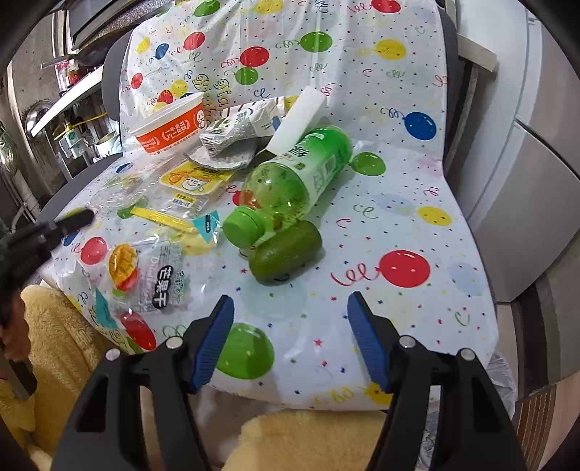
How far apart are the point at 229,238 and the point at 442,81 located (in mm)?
384

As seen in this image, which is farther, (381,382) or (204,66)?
(204,66)

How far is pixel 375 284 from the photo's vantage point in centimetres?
17.5

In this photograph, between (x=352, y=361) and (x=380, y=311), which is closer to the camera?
(x=352, y=361)

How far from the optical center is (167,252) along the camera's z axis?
0.196 m

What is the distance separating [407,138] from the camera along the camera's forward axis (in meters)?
0.288

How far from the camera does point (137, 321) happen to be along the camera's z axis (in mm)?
157

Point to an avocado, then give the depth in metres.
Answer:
[286,254], 0.171 metres

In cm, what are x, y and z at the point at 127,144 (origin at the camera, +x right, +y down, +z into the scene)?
(-39.9, -24.8, 40.2)

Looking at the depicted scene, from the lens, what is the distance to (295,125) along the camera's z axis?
0.814 feet

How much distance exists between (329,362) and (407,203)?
0.209 meters

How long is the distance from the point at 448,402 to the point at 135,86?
65.0 cm

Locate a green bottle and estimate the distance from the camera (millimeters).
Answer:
(301, 174), 189 millimeters

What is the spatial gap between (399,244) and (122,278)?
10.90 inches

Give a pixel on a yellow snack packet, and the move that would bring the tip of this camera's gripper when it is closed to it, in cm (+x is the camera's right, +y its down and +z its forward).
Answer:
[191,182], offset (-11.8, -11.2, 11.4)

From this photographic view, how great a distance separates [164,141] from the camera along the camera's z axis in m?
0.277

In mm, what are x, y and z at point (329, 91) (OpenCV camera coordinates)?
(63, -240, 287)

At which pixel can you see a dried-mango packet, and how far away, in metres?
(151,275), 0.180 metres

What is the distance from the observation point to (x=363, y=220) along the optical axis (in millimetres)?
229

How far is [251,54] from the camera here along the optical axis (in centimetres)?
27.2

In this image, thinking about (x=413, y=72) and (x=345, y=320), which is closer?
(x=345, y=320)

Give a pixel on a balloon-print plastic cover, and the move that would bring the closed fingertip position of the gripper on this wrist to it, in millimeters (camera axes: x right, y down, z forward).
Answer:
(399,203), offset (135, -88, 119)
